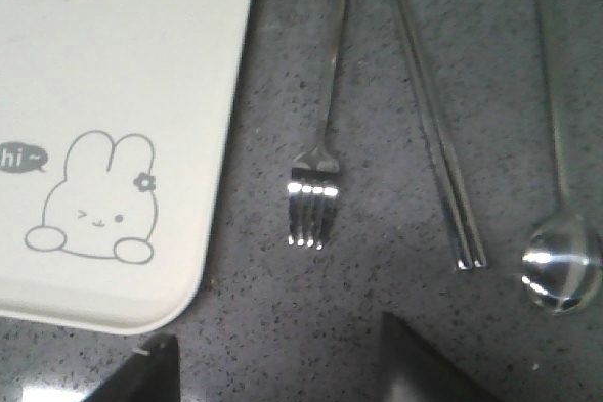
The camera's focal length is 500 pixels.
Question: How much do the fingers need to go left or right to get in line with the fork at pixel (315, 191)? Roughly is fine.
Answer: 2 centimetres to the right

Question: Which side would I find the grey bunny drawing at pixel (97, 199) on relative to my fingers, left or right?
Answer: left

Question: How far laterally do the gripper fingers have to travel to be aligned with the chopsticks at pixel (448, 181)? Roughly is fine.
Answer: 9 centimetres to the right

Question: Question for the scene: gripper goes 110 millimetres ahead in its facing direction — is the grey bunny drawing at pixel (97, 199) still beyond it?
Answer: yes

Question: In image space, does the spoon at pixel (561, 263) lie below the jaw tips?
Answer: no

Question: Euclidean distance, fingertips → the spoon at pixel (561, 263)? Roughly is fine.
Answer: 19 centimetres

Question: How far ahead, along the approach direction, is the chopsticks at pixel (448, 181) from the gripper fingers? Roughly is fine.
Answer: 15 centimetres

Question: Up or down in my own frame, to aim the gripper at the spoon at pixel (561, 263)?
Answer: down

